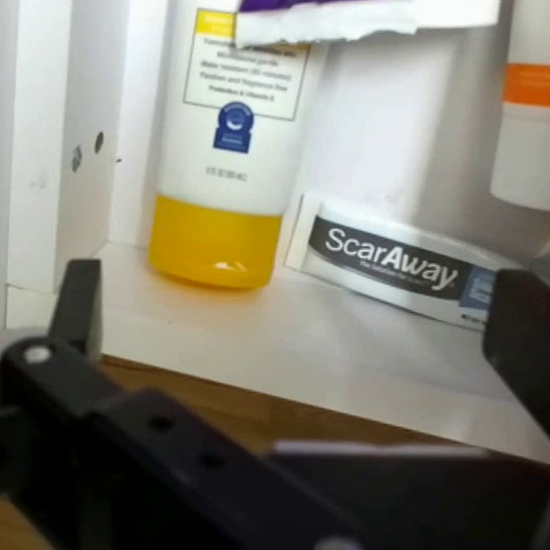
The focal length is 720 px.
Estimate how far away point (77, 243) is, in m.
0.248
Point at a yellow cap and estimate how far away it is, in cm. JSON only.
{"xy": [212, 246], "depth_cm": 24.3}
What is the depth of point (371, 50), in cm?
23.0
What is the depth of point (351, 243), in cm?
24.8
